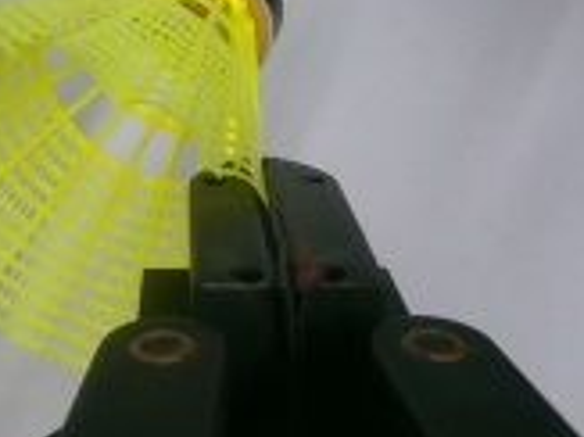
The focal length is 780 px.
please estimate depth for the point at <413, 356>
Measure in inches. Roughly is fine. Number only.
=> 3
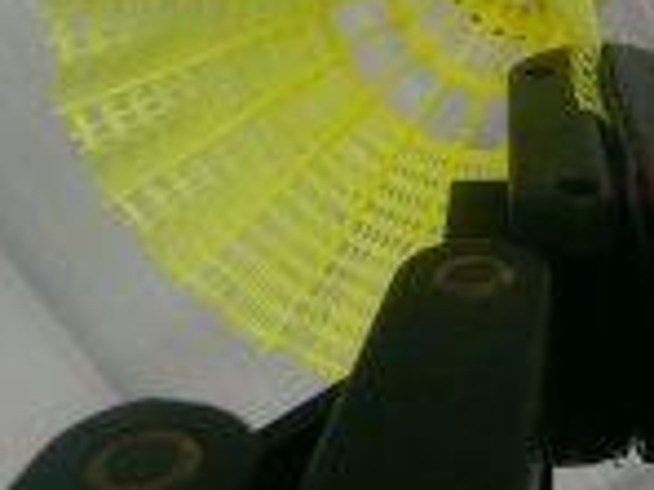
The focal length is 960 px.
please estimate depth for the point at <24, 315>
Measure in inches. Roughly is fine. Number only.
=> 9
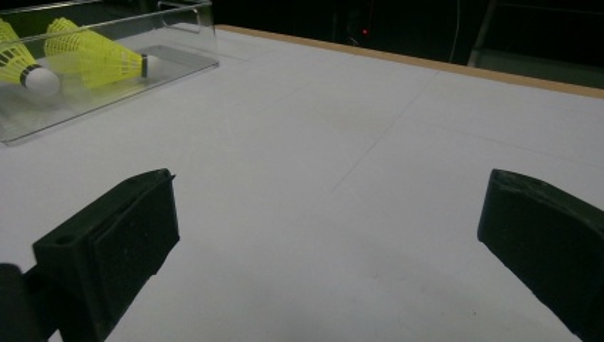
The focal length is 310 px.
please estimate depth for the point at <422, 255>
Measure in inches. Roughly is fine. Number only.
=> 7
